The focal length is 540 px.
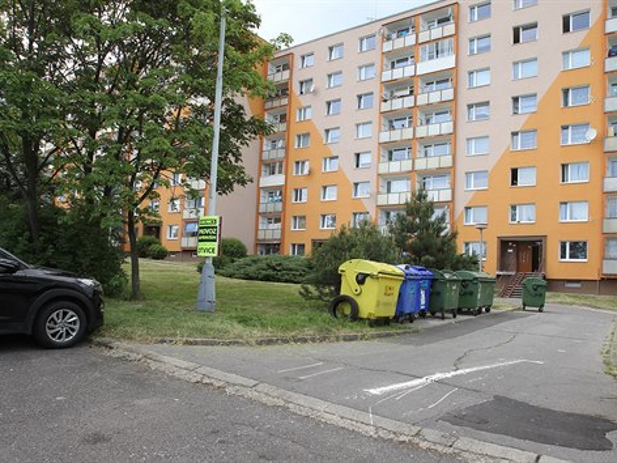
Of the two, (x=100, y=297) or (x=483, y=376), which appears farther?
(x=100, y=297)

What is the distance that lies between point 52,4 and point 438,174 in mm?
29602

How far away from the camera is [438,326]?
1274 cm

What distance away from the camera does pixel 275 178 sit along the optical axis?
159 feet

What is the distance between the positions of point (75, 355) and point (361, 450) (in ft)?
15.9

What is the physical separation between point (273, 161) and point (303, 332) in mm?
40428

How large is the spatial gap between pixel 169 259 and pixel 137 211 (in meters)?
39.0

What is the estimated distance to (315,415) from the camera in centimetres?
528

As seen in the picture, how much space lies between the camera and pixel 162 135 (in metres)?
11.5

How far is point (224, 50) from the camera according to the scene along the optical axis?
13.0 meters

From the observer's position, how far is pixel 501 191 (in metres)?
34.7

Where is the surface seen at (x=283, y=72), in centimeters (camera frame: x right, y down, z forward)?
(-226, -1429, 4902)

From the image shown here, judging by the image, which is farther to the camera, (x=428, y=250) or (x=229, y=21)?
(x=428, y=250)

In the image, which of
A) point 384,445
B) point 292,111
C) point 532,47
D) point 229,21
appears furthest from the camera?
point 292,111

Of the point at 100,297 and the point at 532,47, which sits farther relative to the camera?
the point at 532,47

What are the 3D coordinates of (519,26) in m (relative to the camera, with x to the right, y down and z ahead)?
(14.17, -13.74, 35.58)

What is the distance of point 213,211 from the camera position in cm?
1194

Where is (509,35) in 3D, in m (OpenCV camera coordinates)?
(13.54, -13.19, 35.81)

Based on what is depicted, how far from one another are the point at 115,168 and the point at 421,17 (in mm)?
35208

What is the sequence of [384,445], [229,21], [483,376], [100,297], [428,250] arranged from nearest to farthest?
[384,445], [483,376], [100,297], [229,21], [428,250]

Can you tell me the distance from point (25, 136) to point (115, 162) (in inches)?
111

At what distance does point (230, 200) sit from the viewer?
47.9m

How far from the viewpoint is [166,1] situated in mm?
13225
